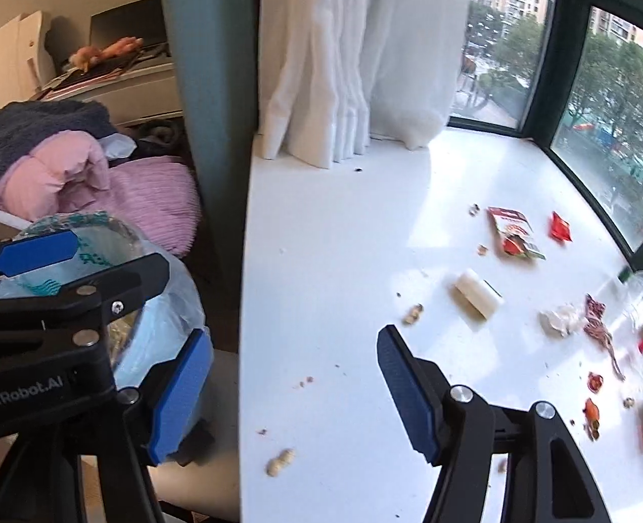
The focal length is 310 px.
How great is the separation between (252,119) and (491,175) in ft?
1.64

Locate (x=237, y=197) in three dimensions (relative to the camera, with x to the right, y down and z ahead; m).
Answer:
(-0.186, -0.145, 0.666)

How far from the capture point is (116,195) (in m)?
0.46

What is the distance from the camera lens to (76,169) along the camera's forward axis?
0.32 metres

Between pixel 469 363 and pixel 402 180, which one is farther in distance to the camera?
pixel 402 180

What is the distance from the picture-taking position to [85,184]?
404mm

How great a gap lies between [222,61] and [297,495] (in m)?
0.61

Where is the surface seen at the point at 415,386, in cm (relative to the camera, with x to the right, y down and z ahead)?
(2.8, 3.6, 8.3)

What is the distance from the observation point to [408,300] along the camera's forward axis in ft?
1.16

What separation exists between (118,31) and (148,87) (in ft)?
1.53

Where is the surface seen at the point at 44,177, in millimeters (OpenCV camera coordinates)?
(-389, -121, 294)

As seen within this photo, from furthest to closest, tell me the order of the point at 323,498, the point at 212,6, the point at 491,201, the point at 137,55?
the point at 137,55
the point at 491,201
the point at 212,6
the point at 323,498

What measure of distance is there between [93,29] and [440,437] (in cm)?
131.1

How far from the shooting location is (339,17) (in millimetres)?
334

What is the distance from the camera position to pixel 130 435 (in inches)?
2.23

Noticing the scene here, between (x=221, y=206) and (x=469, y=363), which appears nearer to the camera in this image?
(x=469, y=363)

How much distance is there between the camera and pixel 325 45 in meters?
0.36

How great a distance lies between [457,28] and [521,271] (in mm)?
400

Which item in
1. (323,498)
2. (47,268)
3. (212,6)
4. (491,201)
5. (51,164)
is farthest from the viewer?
(491,201)

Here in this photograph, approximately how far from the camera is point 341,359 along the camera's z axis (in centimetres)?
30.3

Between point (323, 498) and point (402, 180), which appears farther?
point (402, 180)

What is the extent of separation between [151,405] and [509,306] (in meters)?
0.41

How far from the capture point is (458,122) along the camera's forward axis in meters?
0.68
